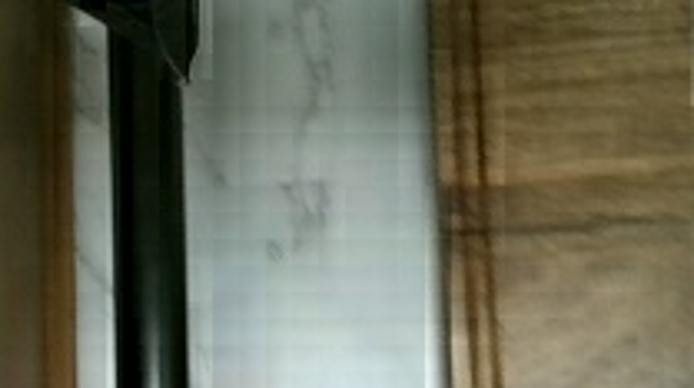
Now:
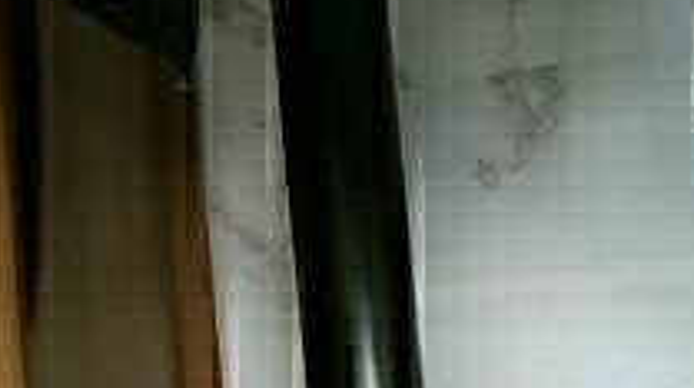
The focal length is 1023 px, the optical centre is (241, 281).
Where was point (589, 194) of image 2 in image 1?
[342, 272]
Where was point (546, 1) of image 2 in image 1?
[323, 135]
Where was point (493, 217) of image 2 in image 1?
[276, 283]
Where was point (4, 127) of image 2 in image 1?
out of view
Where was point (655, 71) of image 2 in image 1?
[392, 191]
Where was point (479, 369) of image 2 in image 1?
out of view
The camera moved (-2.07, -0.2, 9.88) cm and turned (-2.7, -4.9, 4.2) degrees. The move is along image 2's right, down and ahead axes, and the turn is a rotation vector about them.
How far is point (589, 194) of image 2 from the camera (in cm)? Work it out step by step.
Same point in image 1: (342, 272)
Lens distortion: small
Without the rotation = (342, 272) rotated by (2.7, 4.9, -4.2) degrees = (429, 213)
Parallax in x = 429 − 589 = -160 px
Pixels from centre = 429 − 241 = 188 px
Depth = (focal length × move right − pixels from centre × move ahead) / parallax = (1023 × (-2.07) − 188 × 9.88) / (-160) = (-2117.61 − 1857.44) / (-160) = -3975.05 / (-160) = 24.8 cm
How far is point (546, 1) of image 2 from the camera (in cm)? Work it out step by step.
Same point in image 1: (323, 135)
Lens distortion: small
Without the rotation = (323, 135) rotated by (2.7, 4.9, -4.2) degrees = (400, 75)
Parallax in x = 400 − 546 = -146 px
Pixels from centre = 400 − 241 = 159 px
Depth = (focal length × move right − pixels from centre × move ahead) / parallax = (1023 × (-2.07) − 159 × 9.88) / (-146) = (-2117.61 − 1570.92) / (-146) = -3688.53 / (-146) = 25.3 cm
